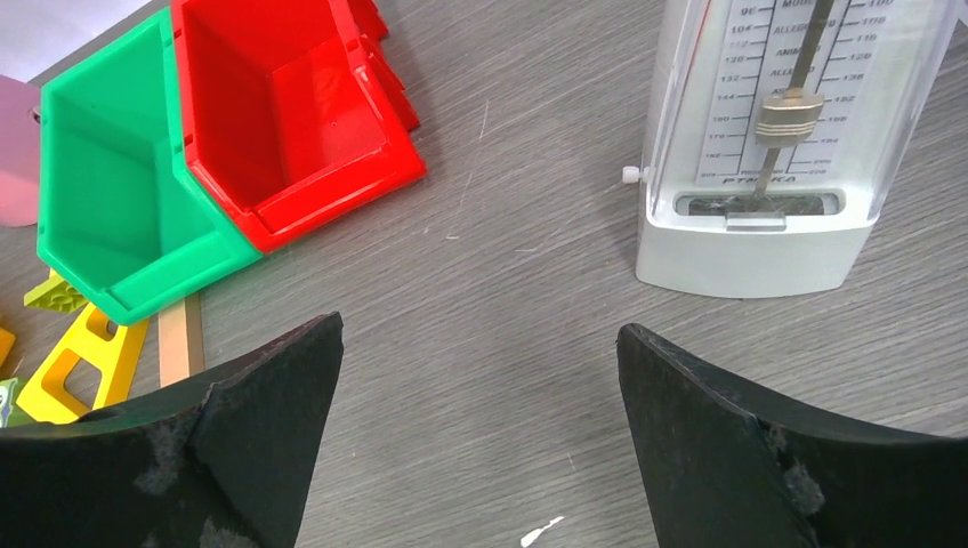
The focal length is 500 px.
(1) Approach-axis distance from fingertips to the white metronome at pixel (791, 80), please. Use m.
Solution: About 0.041 m along the axis.
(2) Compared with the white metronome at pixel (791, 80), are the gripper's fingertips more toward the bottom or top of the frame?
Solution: The gripper's fingertips are nearer the bottom of the frame than the white metronome at pixel (791, 80).
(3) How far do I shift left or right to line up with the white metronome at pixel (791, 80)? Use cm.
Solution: 8.4 cm to the right to line up with the white metronome at pixel (791, 80).
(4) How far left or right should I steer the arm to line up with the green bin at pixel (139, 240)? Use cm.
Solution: 25.5 cm to the left to line up with the green bin at pixel (139, 240).
